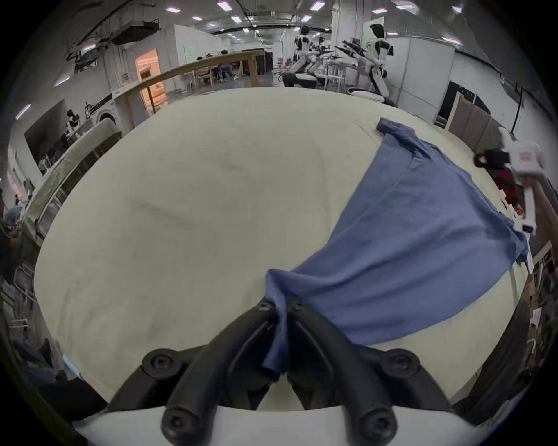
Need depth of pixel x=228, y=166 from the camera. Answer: ~214 mm
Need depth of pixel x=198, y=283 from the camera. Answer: ~119 mm
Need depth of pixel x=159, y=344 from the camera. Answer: ~85 mm
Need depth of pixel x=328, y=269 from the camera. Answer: ~144 mm
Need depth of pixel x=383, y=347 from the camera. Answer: ~102 mm
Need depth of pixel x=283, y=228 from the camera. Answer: ~152 mm
